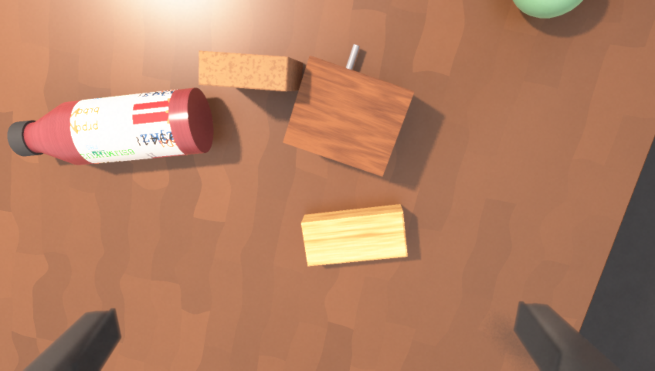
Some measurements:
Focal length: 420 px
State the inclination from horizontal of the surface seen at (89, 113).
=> 36°
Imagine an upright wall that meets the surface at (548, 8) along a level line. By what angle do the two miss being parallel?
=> 27°
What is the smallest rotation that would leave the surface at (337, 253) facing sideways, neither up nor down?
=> 90°
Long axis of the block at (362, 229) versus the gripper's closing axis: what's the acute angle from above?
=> 7°
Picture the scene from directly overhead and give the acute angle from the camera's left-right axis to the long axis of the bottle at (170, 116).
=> 6°
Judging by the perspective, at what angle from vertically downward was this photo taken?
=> 14°
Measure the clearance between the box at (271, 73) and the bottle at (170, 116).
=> 0.9 in
